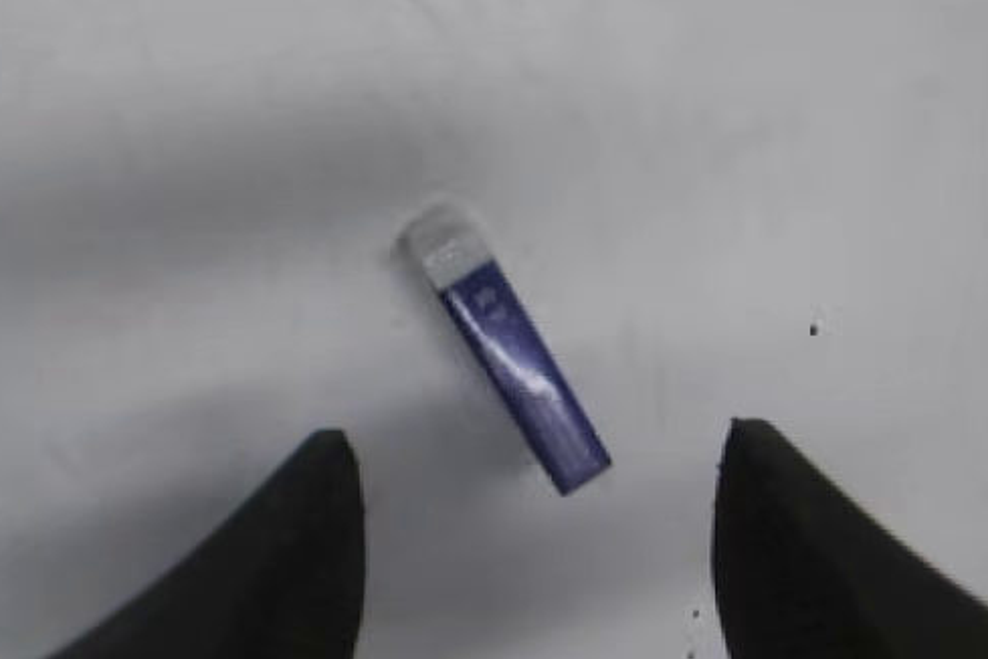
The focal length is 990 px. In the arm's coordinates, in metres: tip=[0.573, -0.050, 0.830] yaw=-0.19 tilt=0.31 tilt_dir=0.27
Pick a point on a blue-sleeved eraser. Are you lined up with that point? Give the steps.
Blue-sleeved eraser: pixel (506, 352)
Spot straight below the gripper: (450, 350)
Offset right in the picture ≈ 0.006 m
Offset up in the picture ≈ 0.003 m
Picture right, in the arm's axes = (cos(yaw), sin(yaw)) = (cos(-0.19), sin(-0.19)) = (0.982, -0.189)
Picture up, in the arm's axes = (-sin(yaw), cos(yaw)) = (0.189, 0.982)
Move = offset right · picture right + offset up · picture up = 0.006 · (0.982, -0.189) + 0.003 · (0.189, 0.982) = (0.006, 0.002) m
Goal = tip + move = (0.573, -0.050) + (0.006, 0.002) = (0.579, -0.048) m
Length of the move = √(0.006² + 0.002²) = 0.006 m
Lined up (within 0.02 m)? 0.006 < 0.02, so yes
